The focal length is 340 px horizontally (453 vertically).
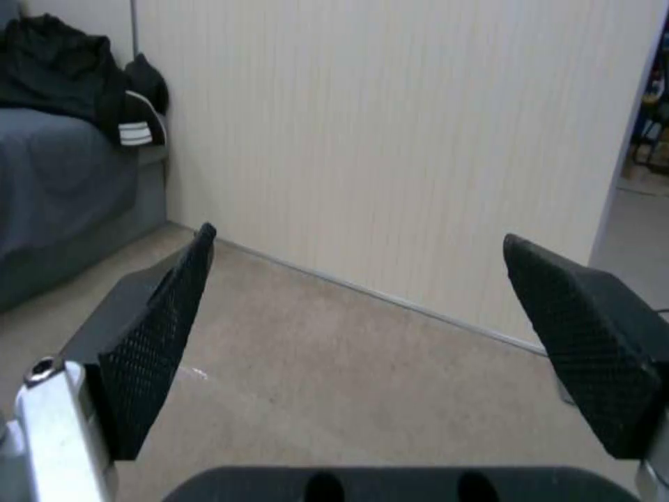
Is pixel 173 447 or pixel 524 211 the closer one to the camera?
pixel 173 447

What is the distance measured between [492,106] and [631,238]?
137.8cm

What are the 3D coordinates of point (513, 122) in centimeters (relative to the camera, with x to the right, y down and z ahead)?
(39.2, -21.6, 75.0)

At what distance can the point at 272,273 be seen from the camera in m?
0.985

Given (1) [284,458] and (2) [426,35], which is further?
(2) [426,35]

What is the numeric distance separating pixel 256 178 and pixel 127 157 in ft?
1.134

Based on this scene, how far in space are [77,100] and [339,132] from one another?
67.6 cm

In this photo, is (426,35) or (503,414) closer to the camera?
(503,414)

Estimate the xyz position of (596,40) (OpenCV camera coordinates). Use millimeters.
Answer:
(516, -315, 671)

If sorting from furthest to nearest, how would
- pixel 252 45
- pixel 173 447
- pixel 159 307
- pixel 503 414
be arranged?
pixel 252 45 > pixel 503 414 > pixel 173 447 > pixel 159 307

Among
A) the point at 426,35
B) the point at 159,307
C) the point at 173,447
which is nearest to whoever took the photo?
the point at 159,307

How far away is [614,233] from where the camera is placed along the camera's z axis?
1.653 meters

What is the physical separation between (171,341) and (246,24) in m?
0.975

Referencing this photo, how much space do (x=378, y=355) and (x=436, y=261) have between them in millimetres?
254

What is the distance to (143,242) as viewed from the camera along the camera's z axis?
3.475 ft

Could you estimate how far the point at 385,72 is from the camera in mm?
822

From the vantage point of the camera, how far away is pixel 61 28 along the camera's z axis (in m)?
1.040

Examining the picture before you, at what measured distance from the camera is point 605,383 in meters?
0.080

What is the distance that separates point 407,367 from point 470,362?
0.513ft

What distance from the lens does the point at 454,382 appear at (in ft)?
2.358

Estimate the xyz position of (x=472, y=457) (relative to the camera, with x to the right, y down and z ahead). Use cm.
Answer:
(23.8, 26.7, 59.2)

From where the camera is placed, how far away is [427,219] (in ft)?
2.834

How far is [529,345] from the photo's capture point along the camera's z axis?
836 mm
